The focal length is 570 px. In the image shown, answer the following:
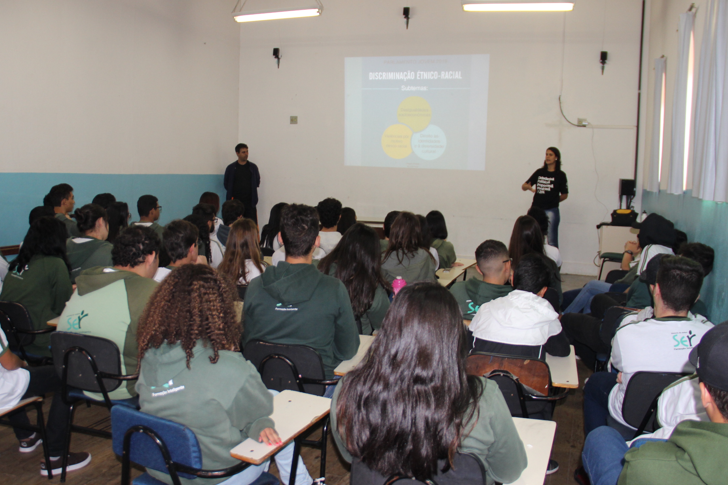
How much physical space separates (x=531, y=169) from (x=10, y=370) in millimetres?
7185

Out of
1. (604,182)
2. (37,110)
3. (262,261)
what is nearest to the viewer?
(262,261)

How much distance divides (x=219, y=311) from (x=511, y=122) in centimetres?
723

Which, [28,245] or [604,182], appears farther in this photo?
[604,182]

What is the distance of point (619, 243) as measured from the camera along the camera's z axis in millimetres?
6935

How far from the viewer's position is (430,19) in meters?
8.47

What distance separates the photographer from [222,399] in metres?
1.69

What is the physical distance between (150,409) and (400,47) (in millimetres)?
7764

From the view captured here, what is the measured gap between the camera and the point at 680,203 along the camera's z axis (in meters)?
5.09

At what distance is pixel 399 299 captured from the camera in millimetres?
1447

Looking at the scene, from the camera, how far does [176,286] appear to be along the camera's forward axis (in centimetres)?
175

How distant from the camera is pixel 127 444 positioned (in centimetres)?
166

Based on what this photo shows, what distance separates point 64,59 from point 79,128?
75 centimetres

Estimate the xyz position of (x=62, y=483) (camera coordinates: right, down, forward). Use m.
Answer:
(-1.36, 1.08, 2.52)

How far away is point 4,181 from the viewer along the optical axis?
17.9ft

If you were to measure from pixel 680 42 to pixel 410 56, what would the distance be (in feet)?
13.9

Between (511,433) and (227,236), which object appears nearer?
(511,433)

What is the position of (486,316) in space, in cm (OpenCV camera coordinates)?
(54, 32, 254)

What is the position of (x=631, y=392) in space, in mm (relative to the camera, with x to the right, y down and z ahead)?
(972, 547, 2112)

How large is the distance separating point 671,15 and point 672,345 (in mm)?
4990

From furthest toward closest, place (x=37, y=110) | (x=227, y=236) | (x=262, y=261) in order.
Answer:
1. (x=37, y=110)
2. (x=227, y=236)
3. (x=262, y=261)

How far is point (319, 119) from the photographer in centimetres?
908

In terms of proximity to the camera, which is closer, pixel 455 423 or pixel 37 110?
pixel 455 423
